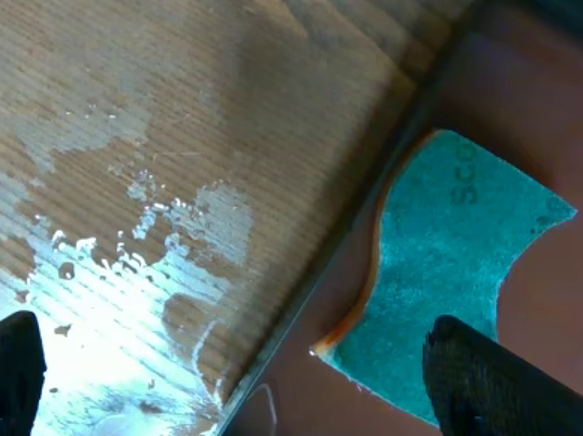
How far off are the gripper fingertips from the green sponge at 468,212? Give it in centimeters.
Answer:
15.0
